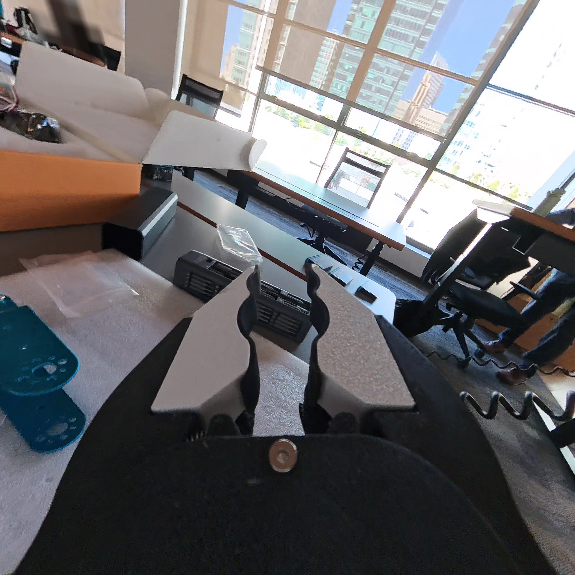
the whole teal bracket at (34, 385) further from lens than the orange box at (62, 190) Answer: No
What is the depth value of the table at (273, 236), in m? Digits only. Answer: 0.554
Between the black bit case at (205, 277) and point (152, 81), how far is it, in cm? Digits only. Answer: 483.5
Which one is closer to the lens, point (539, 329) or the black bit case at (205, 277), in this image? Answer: black bit case at (205, 277)
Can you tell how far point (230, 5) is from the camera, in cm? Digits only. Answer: 302.5
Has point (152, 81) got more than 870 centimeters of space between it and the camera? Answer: No
